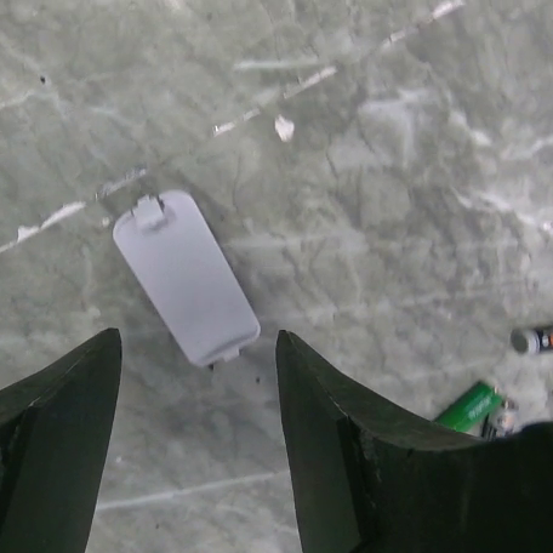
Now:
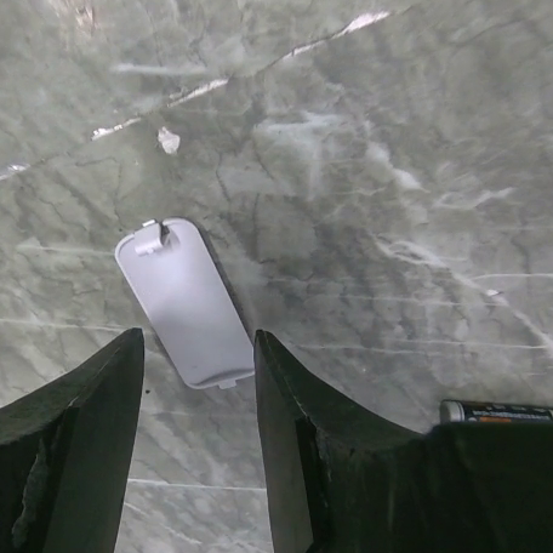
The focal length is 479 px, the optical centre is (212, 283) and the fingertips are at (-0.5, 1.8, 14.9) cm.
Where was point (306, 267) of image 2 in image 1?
[401, 229]
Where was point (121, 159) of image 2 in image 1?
[241, 151]
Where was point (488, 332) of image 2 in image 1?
[544, 262]
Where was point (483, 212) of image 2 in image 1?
[537, 158]
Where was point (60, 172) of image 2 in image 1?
[181, 171]
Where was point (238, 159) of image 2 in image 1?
[345, 138]
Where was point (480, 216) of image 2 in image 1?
[535, 161]
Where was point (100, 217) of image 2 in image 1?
[218, 210]
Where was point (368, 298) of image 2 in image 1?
[451, 249]
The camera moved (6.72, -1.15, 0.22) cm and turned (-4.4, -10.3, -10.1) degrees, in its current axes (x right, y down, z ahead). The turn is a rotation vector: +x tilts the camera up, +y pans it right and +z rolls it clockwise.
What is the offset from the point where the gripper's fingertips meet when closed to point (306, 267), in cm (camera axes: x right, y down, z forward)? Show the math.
In image 1: (401, 229)
Lens distortion: small
With the camera's turn undone = (401, 229) rotated by (4.4, 10.3, 10.1) degrees = (522, 230)
Shift in x = 522 - 306 = 216 px
Pixels from centre = 522 - 212 = 310 px
Depth = (focal length * move right - pixels from centre * move ahead) / shift = (479 * 6.72 - 310 * 0.22) / 216 = (3218.88 - 68.2) / 216 = 3150.68 / 216 = 14.6 cm
Right of the camera = (x - centre x) * depth / focal length = (306 - 212) * 14.6 / 479 = 2.9 cm
Down from the camera = (y - centre y) * depth / focal length = (267 - 283) * 14.6 / 479 = -0.5 cm
From the fingertips = (right, down, depth) - fingertips = (2.9, -0.5, 14.6) - (-0.5, 1.8, 14.9) = (3.4, -2.3, -0.3) cm
Between the fingers? no
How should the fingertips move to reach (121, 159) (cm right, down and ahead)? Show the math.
In image 1: (241, 151)
Lens distortion: small
With the camera's turn undone = (241, 151) rotated by (4.4, 10.3, 10.1) degrees = (359, 121)
Shift in x = 359 - 121 = 238 px
Pixels from centre = 359 - 212 = 147 px
Depth = (focal length * move right - pixels from centre * move ahead) / shift = (479 * 6.72 - 147 * 0.22) / 238 = (3218.88 - 32.34) / 238 = 3186.54 / 238 = 13.4 cm
Right of the camera = (x - centre x) * depth / focal length = (121 - 212) * 13.4 / 479 = -2.5 cm
Down from the camera = (y - centre y) * depth / focal length = (159 - 283) * 13.4 / 479 = -3.5 cm
From the fingertips = (right, down, depth) - fingertips = (-2.5, -3.5, 13.4) - (-0.5, 1.8, 14.9) = (-2.0, -5.3, -1.5) cm
Between the fingers? no
